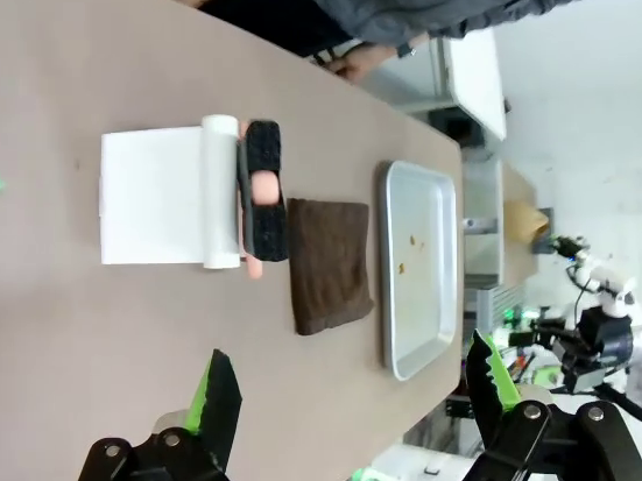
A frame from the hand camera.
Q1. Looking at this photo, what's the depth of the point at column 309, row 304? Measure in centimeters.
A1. 49.7

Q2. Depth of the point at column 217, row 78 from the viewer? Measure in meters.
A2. 0.396

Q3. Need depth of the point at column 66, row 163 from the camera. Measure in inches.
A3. 10.8

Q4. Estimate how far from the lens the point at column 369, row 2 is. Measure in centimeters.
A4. 47.9

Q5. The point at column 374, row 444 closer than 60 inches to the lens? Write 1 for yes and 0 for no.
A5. 1

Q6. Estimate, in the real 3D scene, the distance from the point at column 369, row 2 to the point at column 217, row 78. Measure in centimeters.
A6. 23.4

